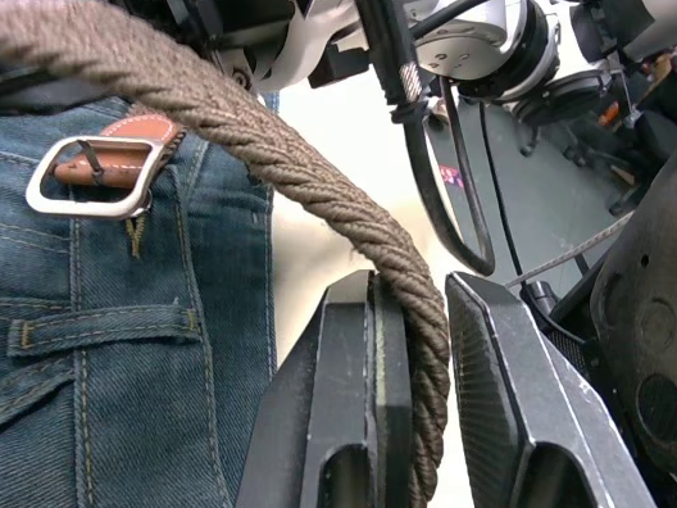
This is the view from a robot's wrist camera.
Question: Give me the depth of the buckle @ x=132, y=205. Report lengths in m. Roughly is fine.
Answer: Around 0.20 m.

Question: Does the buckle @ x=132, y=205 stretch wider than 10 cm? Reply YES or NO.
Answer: NO

